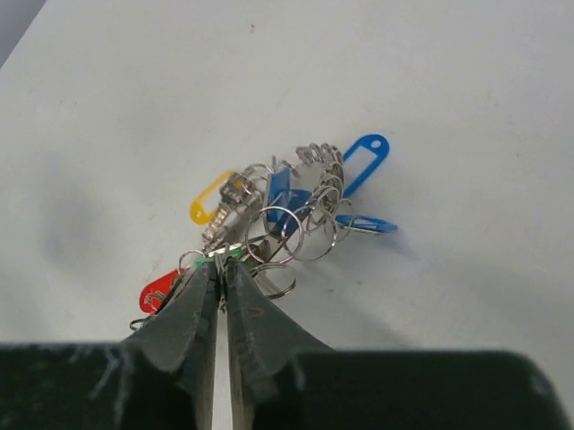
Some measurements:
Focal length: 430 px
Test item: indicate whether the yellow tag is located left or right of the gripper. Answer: left
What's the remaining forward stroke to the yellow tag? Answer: 5.0 in
